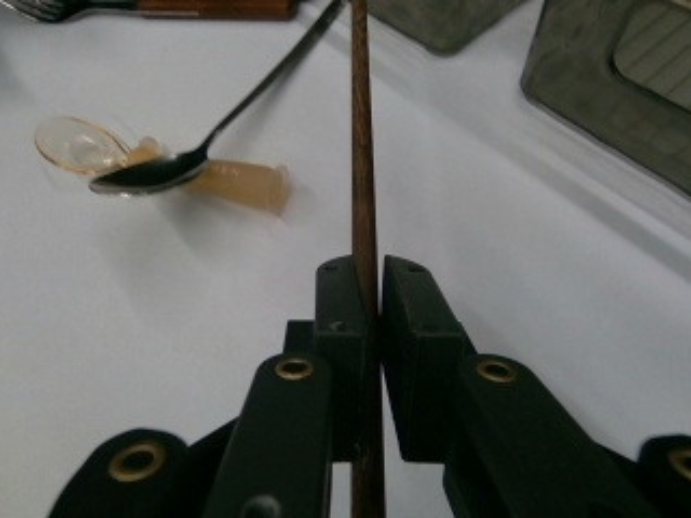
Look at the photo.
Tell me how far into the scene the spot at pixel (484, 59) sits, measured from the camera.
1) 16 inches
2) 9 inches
2
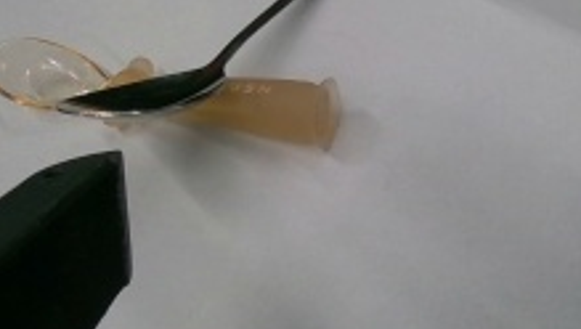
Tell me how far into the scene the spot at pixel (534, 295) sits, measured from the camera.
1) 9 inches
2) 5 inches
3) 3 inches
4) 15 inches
2
